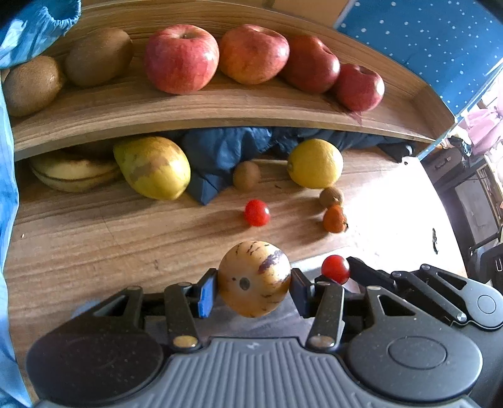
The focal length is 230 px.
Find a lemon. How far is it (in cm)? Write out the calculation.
Position in the image: (315, 163)
Opposite edges: (315, 138), (315, 188)
Size in the image = 188 - 138 = 50 px
Real size ≈ 5.2 cm
Distance from the camera = focal length * real size / size in the image = 230 * 5.2 / 50 = 23.9 cm
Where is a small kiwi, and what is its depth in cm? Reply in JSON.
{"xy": [100, 56], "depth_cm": 12.0}
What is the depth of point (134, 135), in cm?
16.8
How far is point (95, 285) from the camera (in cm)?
15.1
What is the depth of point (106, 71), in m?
0.134
